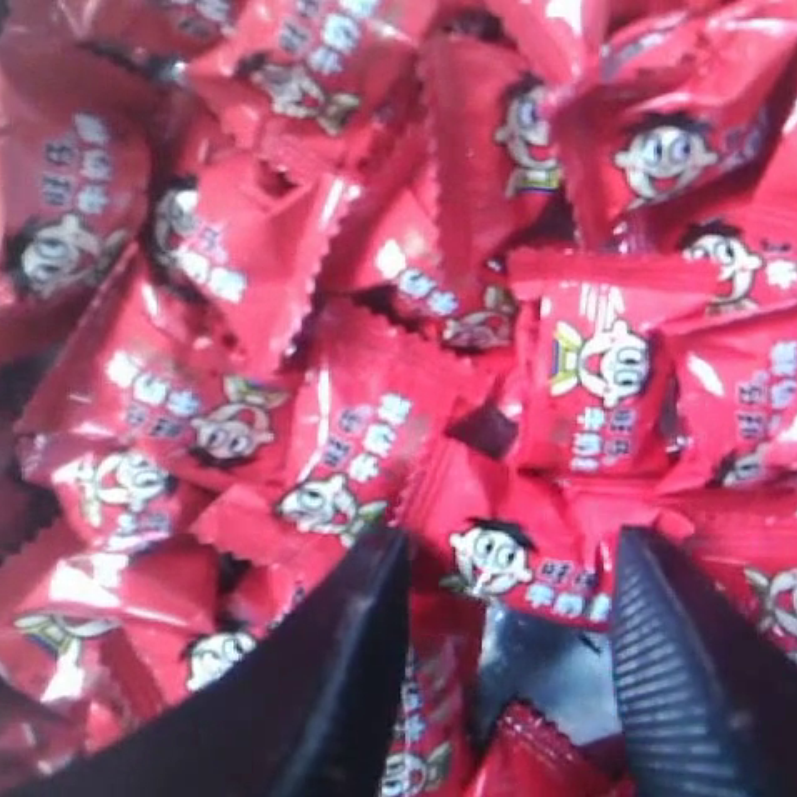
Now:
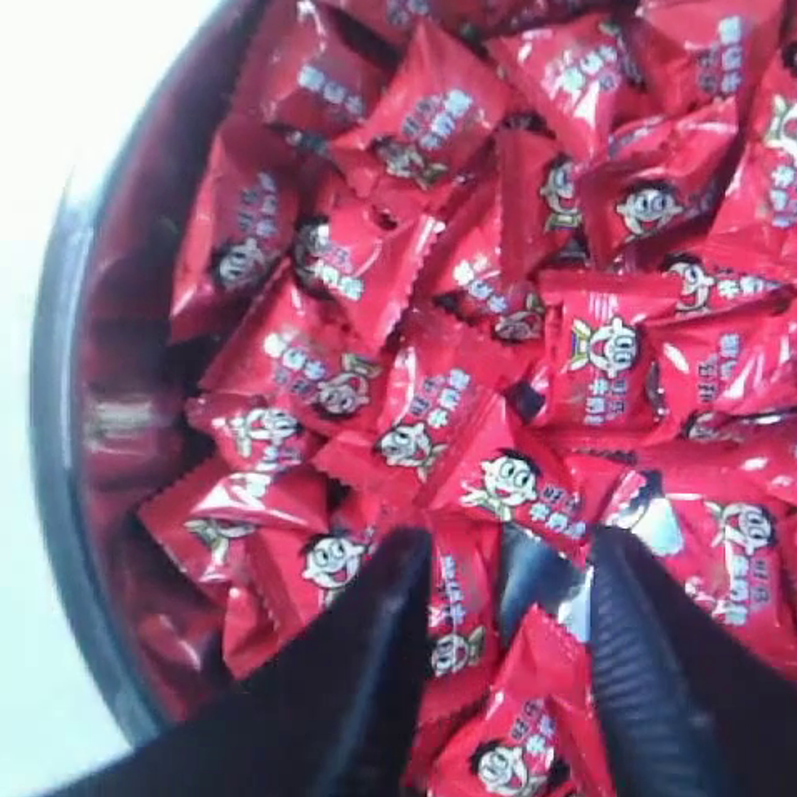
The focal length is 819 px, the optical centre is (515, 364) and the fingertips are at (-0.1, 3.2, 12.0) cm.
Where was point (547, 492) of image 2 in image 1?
[547, 568]
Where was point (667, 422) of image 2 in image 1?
[691, 460]
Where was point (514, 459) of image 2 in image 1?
[491, 531]
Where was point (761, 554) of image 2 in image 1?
out of view
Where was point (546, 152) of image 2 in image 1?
[502, 73]
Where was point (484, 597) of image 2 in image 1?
[451, 706]
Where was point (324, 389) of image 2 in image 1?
[202, 427]
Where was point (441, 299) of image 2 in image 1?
[362, 296]
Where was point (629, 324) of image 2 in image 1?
[638, 330]
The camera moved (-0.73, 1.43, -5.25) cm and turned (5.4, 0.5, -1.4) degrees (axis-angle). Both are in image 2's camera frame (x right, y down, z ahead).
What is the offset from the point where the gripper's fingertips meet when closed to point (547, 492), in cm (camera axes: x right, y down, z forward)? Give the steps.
In image 1: (547, 568)
Lens distortion: small
With the camera's turn undone = (547, 568) rotated by (-5.4, -0.5, 1.4) degrees = (535, 653)
Parallax in y = 653 - 492 = 161 px
Pixels from centre = 653 - 364 = 289 px
Depth = (focal length × move down - pixels from centre × move ahead) / parallax = (819 × 1.43 - 289 × (-5.25)) / 161 = (1171.17 - (-1517.25)) / 161 = 2688.42 / 161 = 16.7 cm
Right of the camera = (x - centre x) × depth / focal length = (547 - 515) × 16.7 / 819 = 0.7 cm
Down from the camera = (y - centre y) × depth / focal length = (492 - 364) × 16.7 / 819 = 2.6 cm
From the fingertips = (right, down, depth) - fingertips = (0.7, 2.6, 16.7) - (-0.1, 3.2, 12.0) = (0.8, -0.6, 4.7) cm
Is that point where the fingertips would close? no
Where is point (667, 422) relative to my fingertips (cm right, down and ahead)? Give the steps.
In image 1: (691, 460)
Lens distortion: small
With the camera's turn undone = (691, 460) rotated by (-5.4, -0.5, 1.4) degrees = (683, 543)
Parallax in y = 543 - 422 = 121 px
Pixels from centre = 543 - 364 = 179 px
Depth = (focal length × move down - pixels from centre × move ahead) / parallax = (819 × 1.43 - 179 × (-5.25)) / 121 = (1171.17 - (-939.75)) / 121 = 2110.92 / 121 = 17.4 cm
Right of the camera = (x - centre x) × depth / focal length = (667 - 515) × 17.4 / 819 = 3.2 cm
Down from the camera = (y - centre y) × depth / focal length = (422 - 364) × 17.4 / 819 = 1.2 cm
From the fingertips = (right, down, depth) - fingertips = (3.2, 1.2, 17.4) - (-0.1, 3.2, 12.0) = (3.3, -2.0, 5.4) cm
Is that point where the fingertips would close? no
